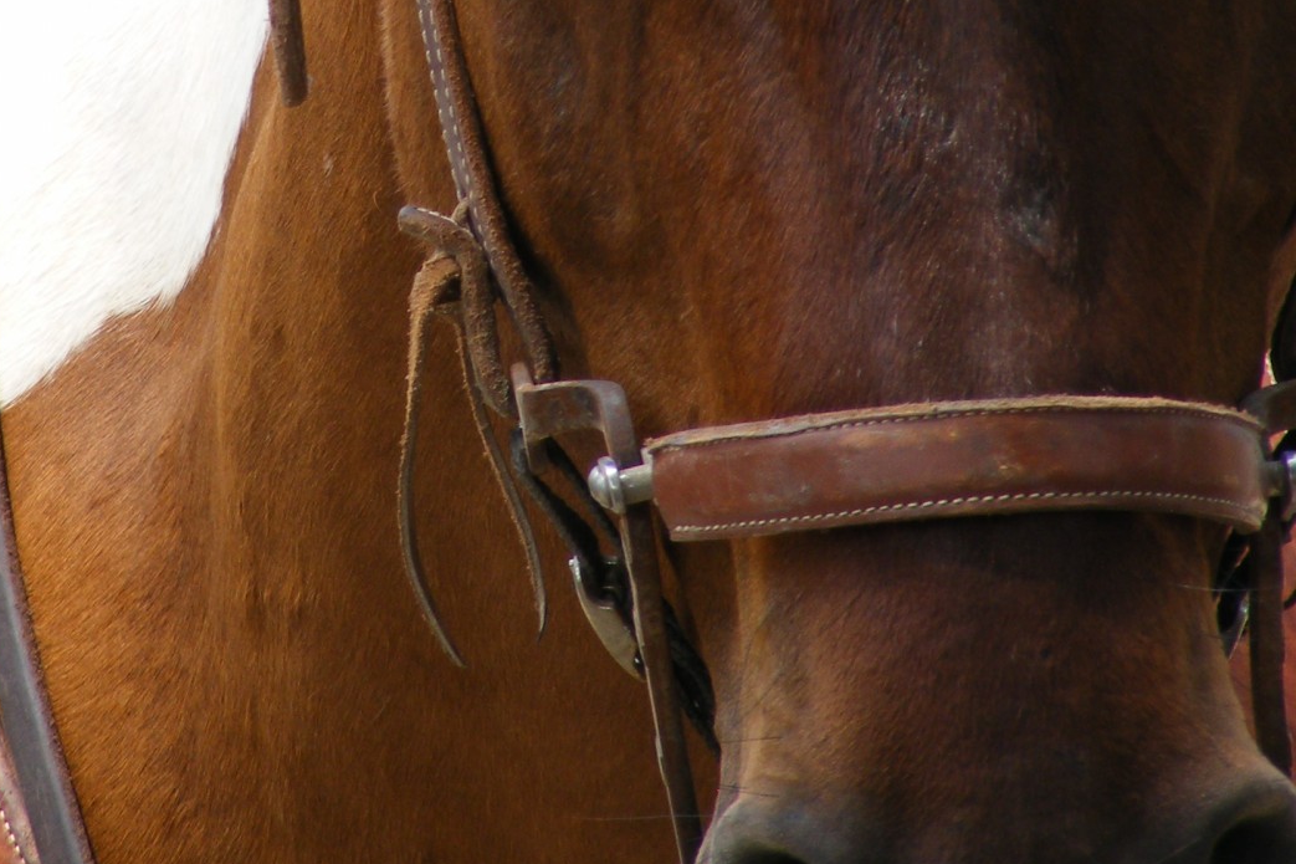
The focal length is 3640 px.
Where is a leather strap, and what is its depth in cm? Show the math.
Pixel: (961, 466)
Edges: (640, 470), (1261, 456)
Apparent size = sqrt((1261 - 640)**2 + (470 - 456)**2) = 621 px
Actual size ~ 14.8 cm
Depth = focal length * actual size / apparent size = 3640 * 14.8 / 621 = 86.8 cm
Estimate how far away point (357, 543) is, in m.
1.082
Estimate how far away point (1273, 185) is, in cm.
93.3
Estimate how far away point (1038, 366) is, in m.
0.866
